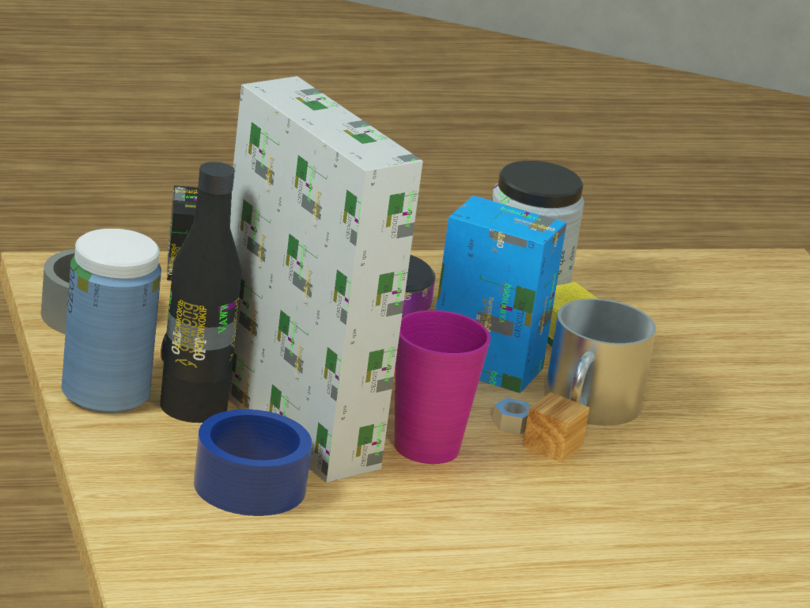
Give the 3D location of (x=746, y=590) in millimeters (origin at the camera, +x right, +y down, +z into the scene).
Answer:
(282, 237, 2261)

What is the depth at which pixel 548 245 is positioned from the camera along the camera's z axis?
8.100ft

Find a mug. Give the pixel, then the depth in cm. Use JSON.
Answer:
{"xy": [602, 359], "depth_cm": 245.7}

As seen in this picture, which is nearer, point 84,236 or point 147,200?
point 84,236

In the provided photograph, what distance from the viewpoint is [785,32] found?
506.0 centimetres

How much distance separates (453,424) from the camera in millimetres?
2370

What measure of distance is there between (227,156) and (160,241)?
14.21 inches

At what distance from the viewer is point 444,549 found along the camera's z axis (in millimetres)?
2263

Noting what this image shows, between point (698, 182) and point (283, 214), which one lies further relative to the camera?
point (698, 182)

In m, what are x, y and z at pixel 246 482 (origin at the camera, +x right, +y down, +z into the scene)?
(-0.131, 0.147, 2.258)

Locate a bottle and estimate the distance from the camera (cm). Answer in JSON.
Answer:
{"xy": [203, 305], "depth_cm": 234.9}

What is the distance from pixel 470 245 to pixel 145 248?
0.31 metres

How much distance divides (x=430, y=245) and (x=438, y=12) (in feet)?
3.34

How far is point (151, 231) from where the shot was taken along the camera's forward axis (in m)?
4.24

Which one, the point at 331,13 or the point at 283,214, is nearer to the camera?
the point at 283,214

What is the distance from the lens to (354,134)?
226.9 centimetres

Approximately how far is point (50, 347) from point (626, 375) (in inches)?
20.64

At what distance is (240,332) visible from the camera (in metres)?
2.41

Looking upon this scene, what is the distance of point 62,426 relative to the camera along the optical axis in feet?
7.77
